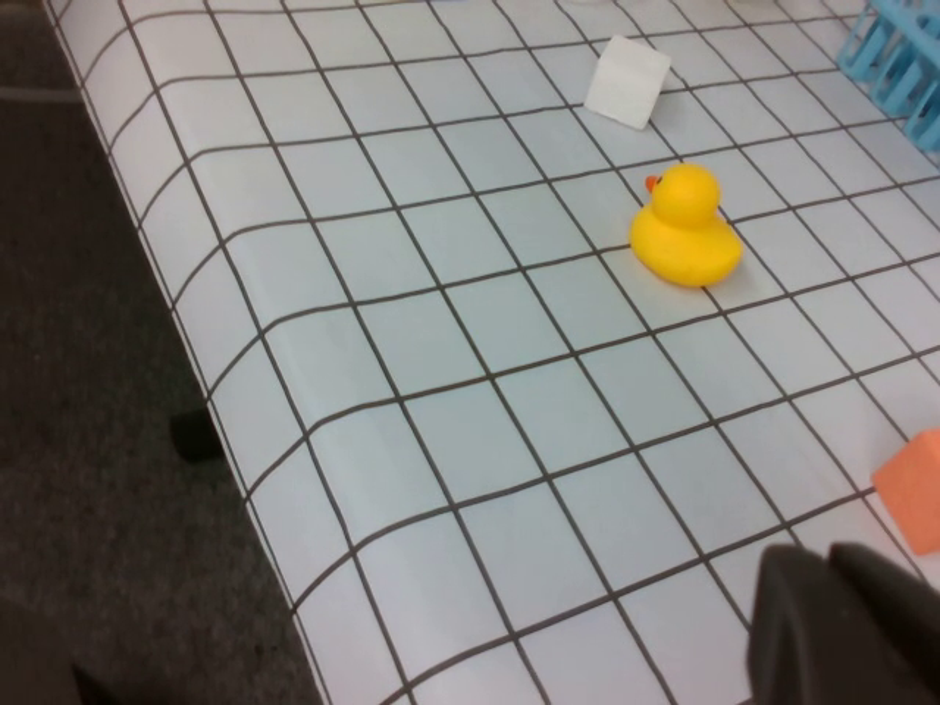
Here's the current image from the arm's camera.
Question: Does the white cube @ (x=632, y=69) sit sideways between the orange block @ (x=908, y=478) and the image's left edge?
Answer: yes

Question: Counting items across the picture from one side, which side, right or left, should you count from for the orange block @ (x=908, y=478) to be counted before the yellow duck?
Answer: right

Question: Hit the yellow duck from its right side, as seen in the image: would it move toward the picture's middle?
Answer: yes

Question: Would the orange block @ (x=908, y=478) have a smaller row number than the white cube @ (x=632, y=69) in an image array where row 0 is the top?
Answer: no

